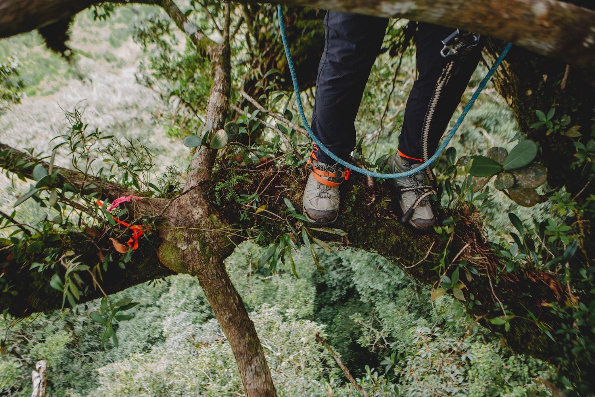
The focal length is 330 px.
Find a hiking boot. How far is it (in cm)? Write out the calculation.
Position in the image: (412, 193)
Edges: (397, 152), (427, 230)
Span in the image = sqrt((427 - 397)**2 + (230 - 152)**2) = 84 px
Actual span ~ 25.2 cm
Distance = focal length * actual span / span in the image = 330 * 25.2 / 84 = 99.0 cm
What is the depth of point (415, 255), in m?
1.03
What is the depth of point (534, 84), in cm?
107.7
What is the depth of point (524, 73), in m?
1.10
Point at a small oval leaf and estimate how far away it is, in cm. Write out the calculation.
Position in the image: (521, 155)
Edges: (504, 168), (536, 143)
Span in the image = sqrt((536 - 504)**2 + (168 - 143)**2) = 41 px
Actual span ~ 11.1 cm
Distance = focal length * actual span / span in the image = 330 * 11.1 / 41 = 89.3 cm
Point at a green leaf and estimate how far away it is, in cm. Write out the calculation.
Position in the image: (331, 231)
Edges: (310, 227), (346, 234)
Span in the image = sqrt((346 - 310)**2 + (234 - 227)**2) = 37 px
Actual span ~ 10.6 cm
Distance = focal length * actual span / span in the image = 330 * 10.6 / 37 = 94.5 cm
